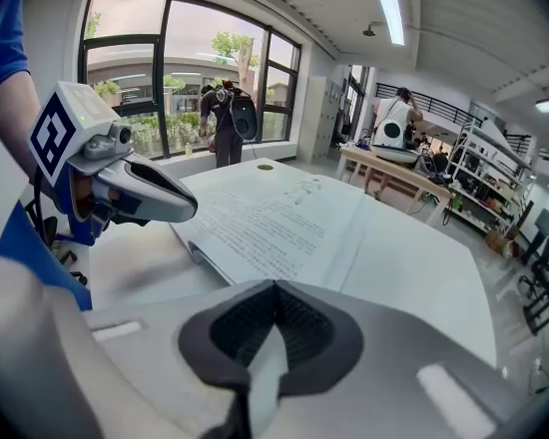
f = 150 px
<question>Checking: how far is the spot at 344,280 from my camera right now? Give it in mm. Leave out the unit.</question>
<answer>170</answer>
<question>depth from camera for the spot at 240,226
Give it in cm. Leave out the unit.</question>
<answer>21.8</answer>
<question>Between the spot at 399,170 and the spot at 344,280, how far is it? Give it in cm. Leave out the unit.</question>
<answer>116.8</answer>
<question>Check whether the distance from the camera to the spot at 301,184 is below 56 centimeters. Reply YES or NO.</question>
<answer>YES</answer>
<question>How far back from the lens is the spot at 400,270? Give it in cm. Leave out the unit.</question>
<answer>18.1</answer>
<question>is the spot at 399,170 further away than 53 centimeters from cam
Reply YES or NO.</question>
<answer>YES</answer>
